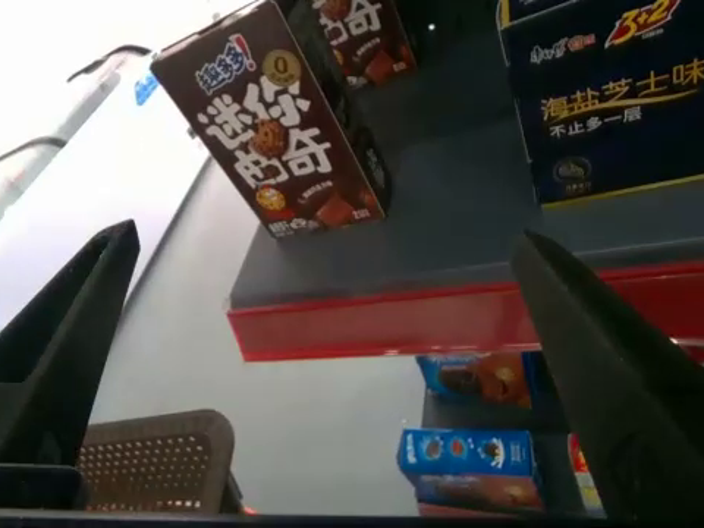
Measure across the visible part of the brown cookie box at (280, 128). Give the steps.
Real size ≈ 9.1 cm
Opposite edges: (216, 161), (347, 95)
Apparent size = √((347 − 216)² + (161 − 95)²) = 147 px
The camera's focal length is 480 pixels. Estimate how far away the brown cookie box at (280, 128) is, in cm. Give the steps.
Depth = focal length × real size / apparent size = 480 × 9.1 / 147 = 29.7 cm
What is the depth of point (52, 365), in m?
0.09
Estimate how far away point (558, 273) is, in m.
0.11
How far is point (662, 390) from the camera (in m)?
0.08
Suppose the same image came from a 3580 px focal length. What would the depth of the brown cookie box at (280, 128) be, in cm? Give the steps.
Depth = focal length × real size / apparent size = 3580 × 9.1 / 147 = 221.6 cm
